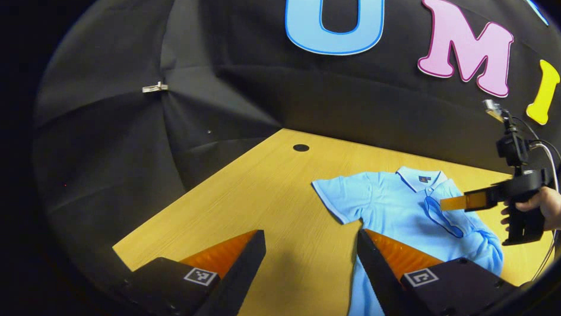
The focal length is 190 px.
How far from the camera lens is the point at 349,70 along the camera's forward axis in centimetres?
45.9

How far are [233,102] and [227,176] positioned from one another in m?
0.343

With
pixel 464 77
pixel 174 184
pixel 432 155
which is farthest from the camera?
pixel 174 184

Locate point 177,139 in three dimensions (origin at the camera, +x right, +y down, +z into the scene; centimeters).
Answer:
(-39.8, -7.0, 64.8)

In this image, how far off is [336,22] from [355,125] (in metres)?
0.384

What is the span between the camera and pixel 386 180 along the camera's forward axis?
459 millimetres

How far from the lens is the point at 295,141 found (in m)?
0.686

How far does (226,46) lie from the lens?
557mm

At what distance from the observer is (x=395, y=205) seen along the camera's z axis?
1.197 ft

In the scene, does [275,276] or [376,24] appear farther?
[376,24]

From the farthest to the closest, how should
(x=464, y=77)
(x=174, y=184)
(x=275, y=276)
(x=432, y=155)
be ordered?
(x=174, y=184) → (x=432, y=155) → (x=464, y=77) → (x=275, y=276)

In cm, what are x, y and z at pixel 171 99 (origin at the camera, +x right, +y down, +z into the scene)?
(-40.3, -22.6, 57.8)

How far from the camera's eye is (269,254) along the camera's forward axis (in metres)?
0.282

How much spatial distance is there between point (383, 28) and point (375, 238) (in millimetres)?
536

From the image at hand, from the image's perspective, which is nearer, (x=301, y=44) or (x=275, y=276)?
(x=275, y=276)

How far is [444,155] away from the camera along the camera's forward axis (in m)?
0.481

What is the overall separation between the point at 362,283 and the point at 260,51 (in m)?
0.710

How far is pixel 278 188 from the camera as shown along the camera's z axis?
45.1cm

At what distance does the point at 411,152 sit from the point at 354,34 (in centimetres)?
49.1

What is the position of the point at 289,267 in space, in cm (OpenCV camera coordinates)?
(0.6, 19.8, 25.7)

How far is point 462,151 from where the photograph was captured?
0.433m

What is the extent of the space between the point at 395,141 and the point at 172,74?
83.6 centimetres

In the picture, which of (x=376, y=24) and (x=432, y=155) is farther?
(x=432, y=155)
